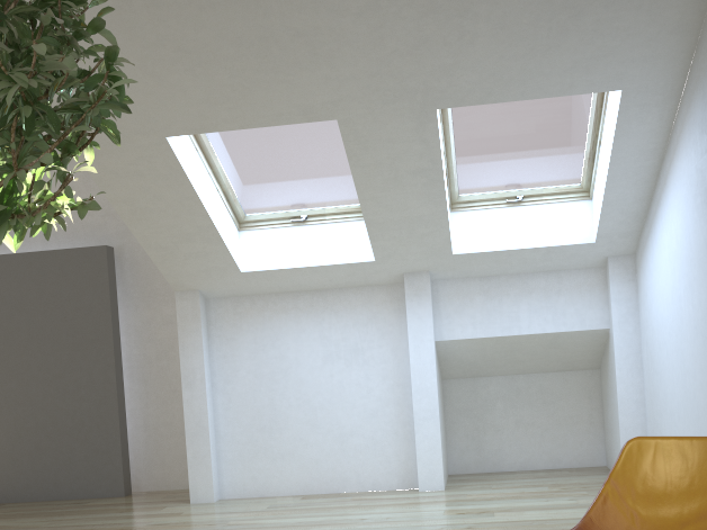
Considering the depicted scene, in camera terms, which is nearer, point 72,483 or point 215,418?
point 215,418

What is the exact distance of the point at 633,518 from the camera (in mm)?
3274

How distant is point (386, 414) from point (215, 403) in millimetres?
1415

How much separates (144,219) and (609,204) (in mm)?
3221

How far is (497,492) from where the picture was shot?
290 inches

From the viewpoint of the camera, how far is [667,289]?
655 centimetres

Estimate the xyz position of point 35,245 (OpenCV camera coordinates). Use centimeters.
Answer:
(-295, -17, 933)

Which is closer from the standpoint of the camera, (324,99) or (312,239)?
(324,99)

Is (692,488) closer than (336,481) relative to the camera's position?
Yes

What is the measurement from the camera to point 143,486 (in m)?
9.00

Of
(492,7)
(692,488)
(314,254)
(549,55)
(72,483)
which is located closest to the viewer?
(692,488)

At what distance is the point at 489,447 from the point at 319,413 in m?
1.65

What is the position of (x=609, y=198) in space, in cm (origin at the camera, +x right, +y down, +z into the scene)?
(175, -44, 691)

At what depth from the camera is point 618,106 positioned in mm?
5989

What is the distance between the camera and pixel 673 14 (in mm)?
5286

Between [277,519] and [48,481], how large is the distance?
3005 mm

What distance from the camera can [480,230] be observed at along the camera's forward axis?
7592 mm

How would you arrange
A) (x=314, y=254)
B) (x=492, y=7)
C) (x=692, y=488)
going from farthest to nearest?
(x=314, y=254) → (x=492, y=7) → (x=692, y=488)

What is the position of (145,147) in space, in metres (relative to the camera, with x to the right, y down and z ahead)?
(-1.28, -0.71, 6.25)

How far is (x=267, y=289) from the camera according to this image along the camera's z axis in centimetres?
808

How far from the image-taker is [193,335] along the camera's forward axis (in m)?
8.03

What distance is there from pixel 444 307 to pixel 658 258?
1.81m

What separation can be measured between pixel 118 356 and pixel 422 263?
3.01 meters
